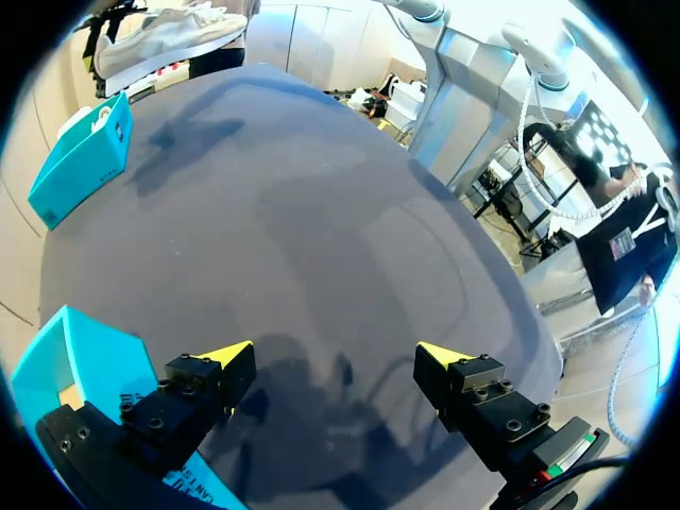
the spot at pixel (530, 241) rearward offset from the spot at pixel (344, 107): 1.15 m
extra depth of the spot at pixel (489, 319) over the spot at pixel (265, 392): 0.11 m
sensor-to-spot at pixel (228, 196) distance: 0.33 m
